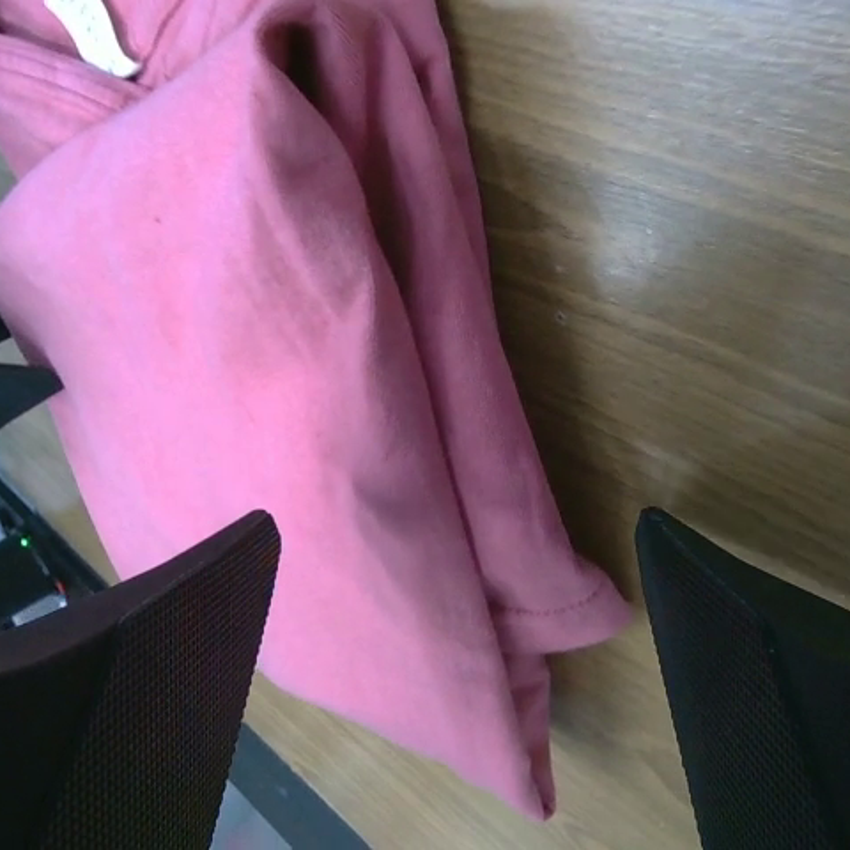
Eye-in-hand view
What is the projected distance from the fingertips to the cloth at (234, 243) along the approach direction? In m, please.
Estimated 0.039 m.
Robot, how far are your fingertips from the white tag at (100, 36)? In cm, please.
18.1 cm.
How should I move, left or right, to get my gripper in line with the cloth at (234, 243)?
left
